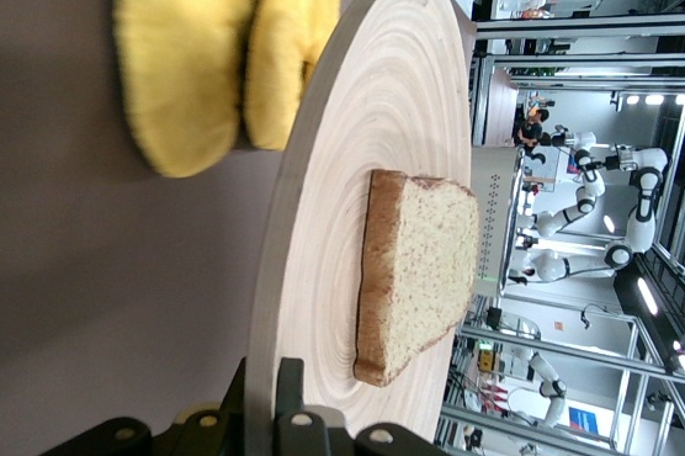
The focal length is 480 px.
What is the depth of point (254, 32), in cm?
30.0
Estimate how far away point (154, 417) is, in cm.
29.6
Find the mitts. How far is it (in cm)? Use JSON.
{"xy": [221, 32], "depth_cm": 27.8}
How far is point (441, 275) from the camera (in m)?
0.30
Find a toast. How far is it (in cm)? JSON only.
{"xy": [418, 269], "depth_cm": 26.8}
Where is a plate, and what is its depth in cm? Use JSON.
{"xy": [307, 205], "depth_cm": 12.7}
